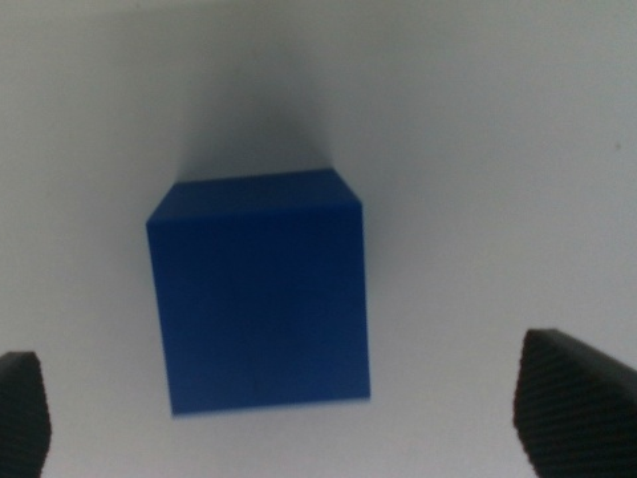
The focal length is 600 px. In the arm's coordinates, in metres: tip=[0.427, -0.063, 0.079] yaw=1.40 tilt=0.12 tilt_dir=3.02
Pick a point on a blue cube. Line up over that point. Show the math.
Blue cube: pixel (260, 299)
Where the gripper would land: (276, 335)
Error right in the picture ≈ -0.004 m
Error up in the picture ≈ 0.010 m
Picture right, in the arm's axes = (cos(yaw), sin(yaw)) = (cos(1.40), sin(1.40)) = (0.170, 0.985)
Picture up, in the arm's axes = (-sin(yaw), cos(yaw)) = (-0.985, 0.170)
Move = error right × picture right + error up × picture up = -0.004 × (0.170, 0.985) + 0.010 × (-0.985, 0.170) = (-0.011, -0.002) m
Goal = tip + move = (0.427, -0.063) + (-0.011, -0.002) = (0.416, -0.065) m
Length of the move = √((-0.011)² + (-0.002)²) = 0.011 m
Lined up before the move (within 0.02 m)? 0.011 < 0.02, so yes
